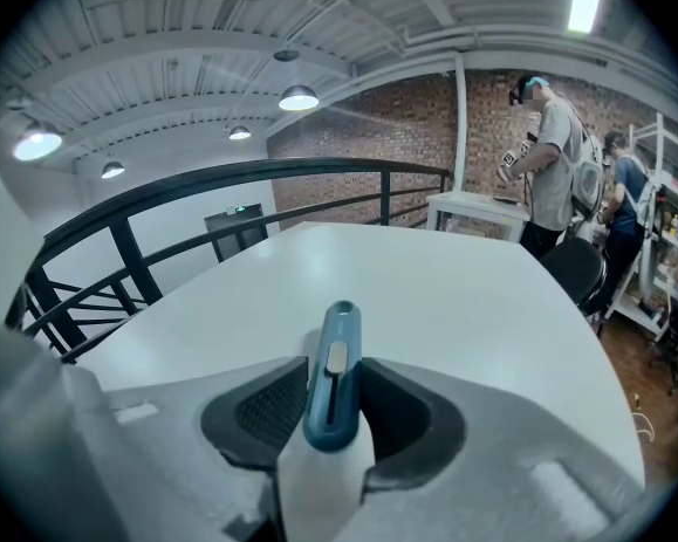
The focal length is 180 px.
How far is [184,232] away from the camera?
13.098 ft

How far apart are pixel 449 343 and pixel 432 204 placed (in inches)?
42.26

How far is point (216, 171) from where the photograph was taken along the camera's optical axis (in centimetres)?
49.6

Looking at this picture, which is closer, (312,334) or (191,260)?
(312,334)

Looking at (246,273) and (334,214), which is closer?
(246,273)

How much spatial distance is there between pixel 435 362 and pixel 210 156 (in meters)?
5.87

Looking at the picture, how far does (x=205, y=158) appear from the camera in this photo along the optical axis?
3556 mm

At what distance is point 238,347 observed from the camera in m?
0.15

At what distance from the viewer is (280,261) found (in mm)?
308

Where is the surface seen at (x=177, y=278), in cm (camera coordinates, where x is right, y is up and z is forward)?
(-450.6, -21.1, 391.0)

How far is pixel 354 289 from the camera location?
22.9cm

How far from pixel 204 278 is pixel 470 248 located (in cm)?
52.2

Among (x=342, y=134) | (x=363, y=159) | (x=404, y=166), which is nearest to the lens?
(x=363, y=159)

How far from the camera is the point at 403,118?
6.399ft

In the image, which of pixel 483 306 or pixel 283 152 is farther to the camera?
pixel 283 152

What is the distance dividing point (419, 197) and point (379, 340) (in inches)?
106.54

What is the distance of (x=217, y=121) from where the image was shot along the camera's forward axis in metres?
3.22

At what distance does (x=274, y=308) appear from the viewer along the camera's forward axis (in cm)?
20.2

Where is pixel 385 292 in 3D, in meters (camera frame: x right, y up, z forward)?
(0.060, -0.027, 0.221)

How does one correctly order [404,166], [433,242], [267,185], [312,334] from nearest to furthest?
1. [312,334]
2. [433,242]
3. [404,166]
4. [267,185]

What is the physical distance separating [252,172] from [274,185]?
5238 mm

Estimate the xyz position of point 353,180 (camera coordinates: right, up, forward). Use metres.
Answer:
(0.263, 1.665, 3.050)

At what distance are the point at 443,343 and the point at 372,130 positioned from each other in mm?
3180
